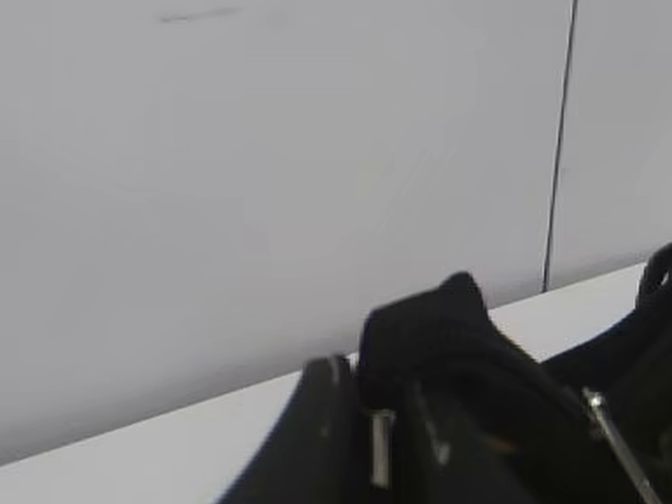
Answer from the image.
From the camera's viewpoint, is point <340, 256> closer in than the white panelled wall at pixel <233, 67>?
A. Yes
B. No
B
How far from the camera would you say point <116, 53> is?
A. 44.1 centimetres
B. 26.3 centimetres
A
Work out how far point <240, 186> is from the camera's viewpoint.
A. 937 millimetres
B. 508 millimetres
B
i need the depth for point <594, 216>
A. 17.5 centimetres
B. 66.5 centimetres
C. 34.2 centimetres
B
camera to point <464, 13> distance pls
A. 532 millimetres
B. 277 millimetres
A
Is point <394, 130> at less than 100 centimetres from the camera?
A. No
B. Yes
B
